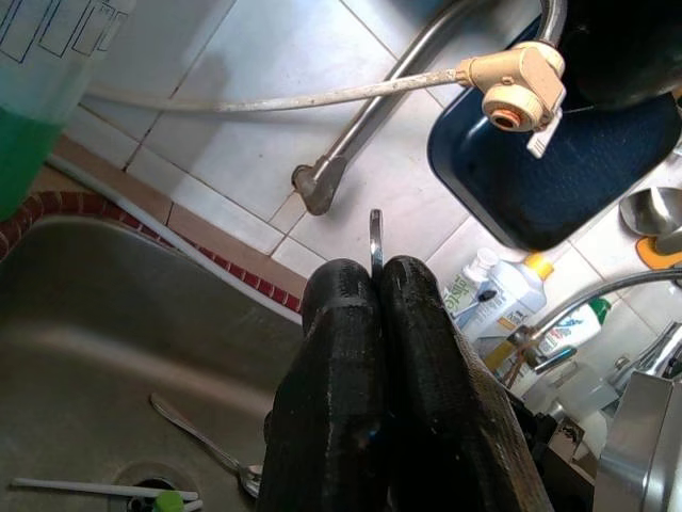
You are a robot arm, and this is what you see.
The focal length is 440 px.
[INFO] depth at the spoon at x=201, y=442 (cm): 44
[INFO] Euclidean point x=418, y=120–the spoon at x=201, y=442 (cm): 42
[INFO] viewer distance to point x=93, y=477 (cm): 35
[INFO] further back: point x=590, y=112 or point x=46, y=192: point x=590, y=112
